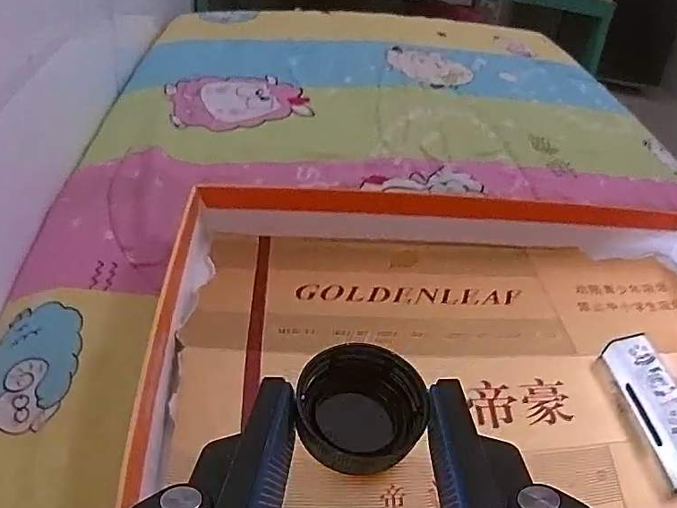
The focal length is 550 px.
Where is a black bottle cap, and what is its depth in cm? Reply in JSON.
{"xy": [363, 403], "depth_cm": 12.6}
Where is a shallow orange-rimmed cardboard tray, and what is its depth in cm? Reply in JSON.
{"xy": [507, 298], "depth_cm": 27.9}
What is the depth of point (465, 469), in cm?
8.9
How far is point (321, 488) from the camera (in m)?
0.188
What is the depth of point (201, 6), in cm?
89.2
